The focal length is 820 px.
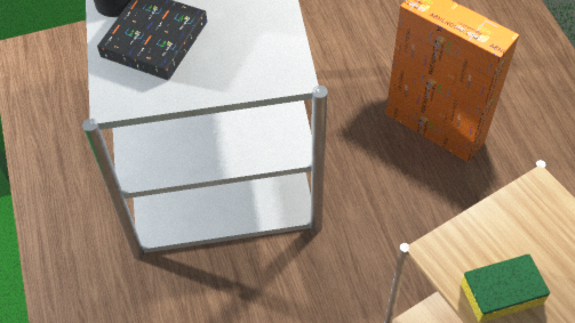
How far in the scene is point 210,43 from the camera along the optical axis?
1.15m

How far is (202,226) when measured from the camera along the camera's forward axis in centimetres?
140.1

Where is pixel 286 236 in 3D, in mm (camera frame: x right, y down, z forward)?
(-2, 129, 1404)

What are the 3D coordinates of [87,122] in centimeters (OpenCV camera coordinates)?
(-26.5, -5.1, 107.6)

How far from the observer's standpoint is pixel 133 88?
1106 mm

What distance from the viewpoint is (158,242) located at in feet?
4.54

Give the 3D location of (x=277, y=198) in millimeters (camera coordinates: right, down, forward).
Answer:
(-18, 64, 1429)

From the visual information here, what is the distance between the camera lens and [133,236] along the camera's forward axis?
51.96 inches

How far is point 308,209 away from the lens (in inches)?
55.74

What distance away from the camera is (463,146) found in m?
1.46

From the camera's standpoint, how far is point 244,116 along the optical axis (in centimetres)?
130.1

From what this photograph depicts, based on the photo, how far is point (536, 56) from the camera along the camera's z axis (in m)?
1.61
